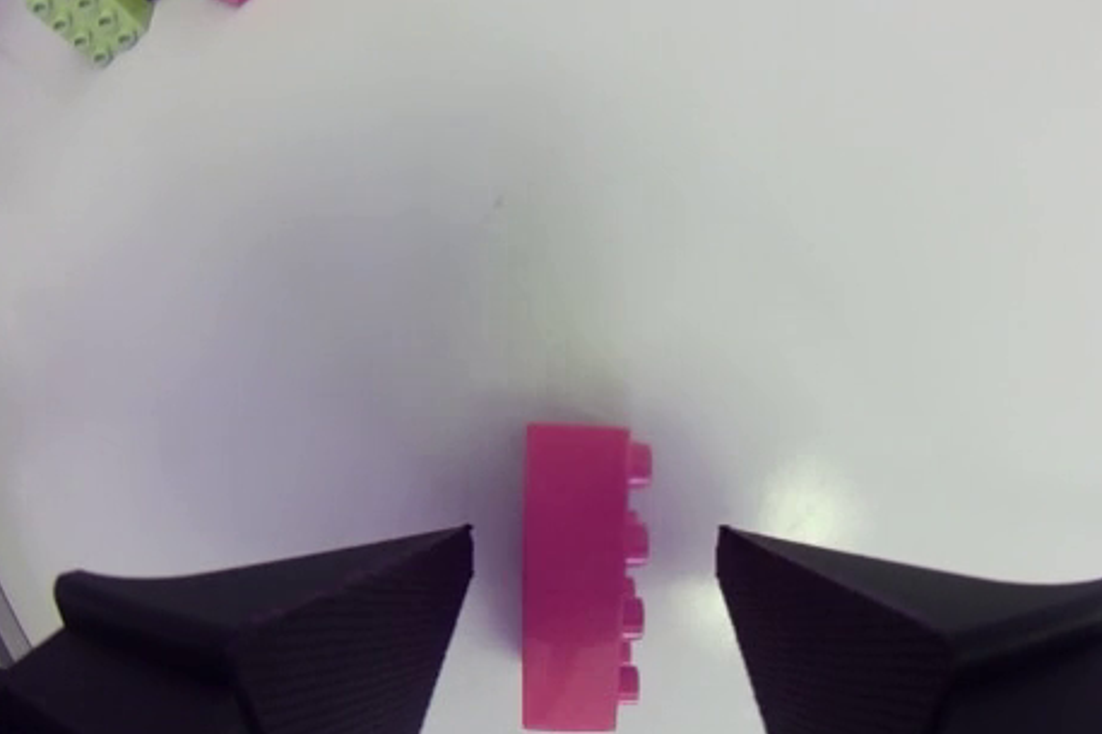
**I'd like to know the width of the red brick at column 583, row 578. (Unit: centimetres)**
2.1 centimetres

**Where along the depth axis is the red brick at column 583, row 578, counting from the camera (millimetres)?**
98 millimetres

